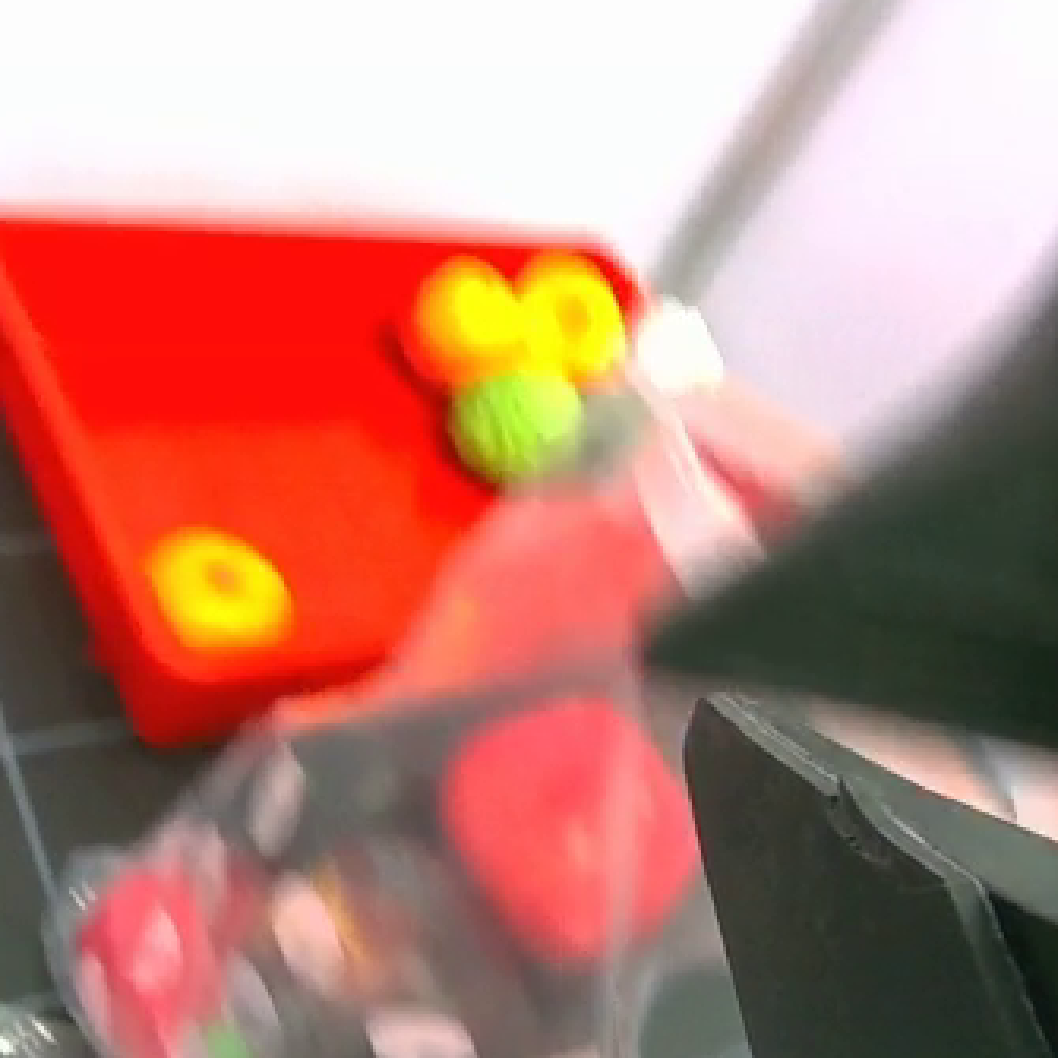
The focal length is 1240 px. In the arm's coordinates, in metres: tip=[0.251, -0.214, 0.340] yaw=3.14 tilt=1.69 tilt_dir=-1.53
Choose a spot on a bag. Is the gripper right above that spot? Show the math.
Bag: at (393, 1046)
Where the gripper would land: below the image
Gap right in the image ~ 0.086 m
Gap up in the image ~ 0.060 m
Image right, in the arm's axes = (cos(yaw), sin(yaw)) = (cos(3.14), sin(3.14)) = (-1.000, 0.002)
Image up, in the arm's axes = (-sin(yaw), cos(yaw)) = (-0.002, -1.000)
Move = gap right * image right + gap up * image up = 0.086 * (-1.000, 0.002) + 0.060 * (-0.002, -1.000) = (-0.086, -0.060) m
Target = tip + move = (0.251, -0.214) + (-0.086, -0.060) = (0.165, -0.274) m
Length of the move = sqrt((-0.086)**2 + (-0.060)**2) = 0.105 m
Lined up (within 0.02 m)? 0.105 >= 0.02, so no
